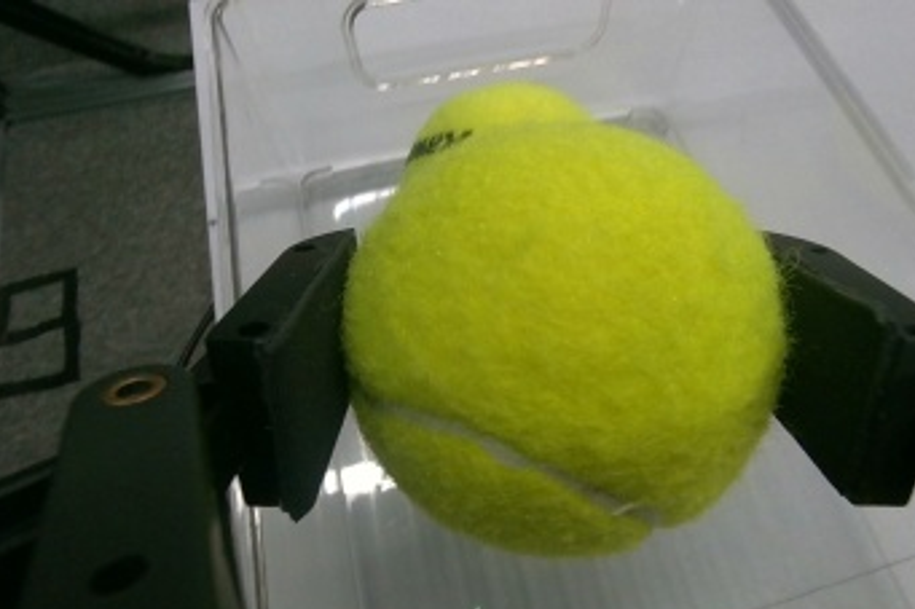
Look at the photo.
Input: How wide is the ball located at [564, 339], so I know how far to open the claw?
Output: 0.068 meters.
